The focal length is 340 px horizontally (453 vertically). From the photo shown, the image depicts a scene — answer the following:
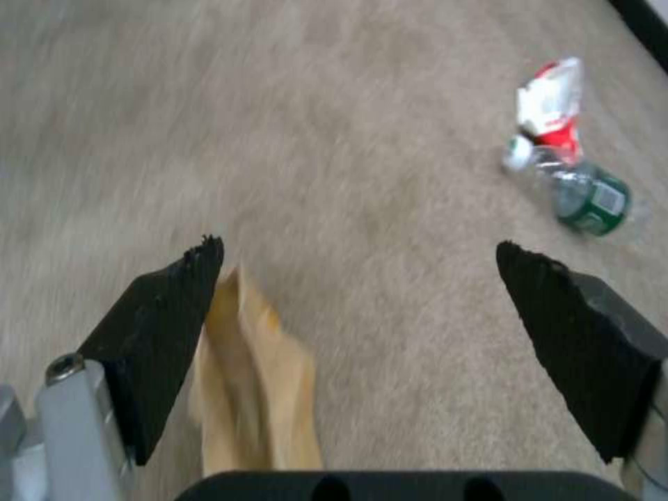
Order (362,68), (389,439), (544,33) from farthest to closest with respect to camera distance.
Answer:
(544,33) > (362,68) > (389,439)

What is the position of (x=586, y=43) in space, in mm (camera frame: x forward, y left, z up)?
(680, -509, 320)

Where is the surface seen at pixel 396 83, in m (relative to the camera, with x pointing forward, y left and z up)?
(0.412, -0.076, 0.155)

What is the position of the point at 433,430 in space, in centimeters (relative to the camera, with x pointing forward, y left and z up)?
(28.6, -8.4, -11.2)

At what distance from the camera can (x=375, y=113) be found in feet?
1.249

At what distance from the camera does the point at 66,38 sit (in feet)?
0.891

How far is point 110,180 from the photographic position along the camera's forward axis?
25.0 centimetres

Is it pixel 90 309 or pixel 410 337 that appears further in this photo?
pixel 410 337

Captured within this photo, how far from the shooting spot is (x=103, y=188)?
0.807 ft

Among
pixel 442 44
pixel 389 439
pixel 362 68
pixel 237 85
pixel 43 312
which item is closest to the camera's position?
pixel 43 312

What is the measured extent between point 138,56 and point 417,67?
32.0 centimetres

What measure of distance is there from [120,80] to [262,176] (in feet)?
0.421

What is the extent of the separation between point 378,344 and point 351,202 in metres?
0.104

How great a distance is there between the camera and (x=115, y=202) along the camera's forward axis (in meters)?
0.246

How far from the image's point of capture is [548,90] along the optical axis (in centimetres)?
49.4

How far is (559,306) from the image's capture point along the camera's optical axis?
0.312 ft

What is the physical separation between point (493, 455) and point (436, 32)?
1.362ft

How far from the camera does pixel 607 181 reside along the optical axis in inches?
16.33

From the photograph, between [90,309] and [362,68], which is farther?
[362,68]

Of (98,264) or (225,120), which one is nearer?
(98,264)

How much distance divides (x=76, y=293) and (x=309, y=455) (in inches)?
6.78

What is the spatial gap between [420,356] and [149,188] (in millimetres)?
248

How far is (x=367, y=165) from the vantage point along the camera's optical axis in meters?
0.351
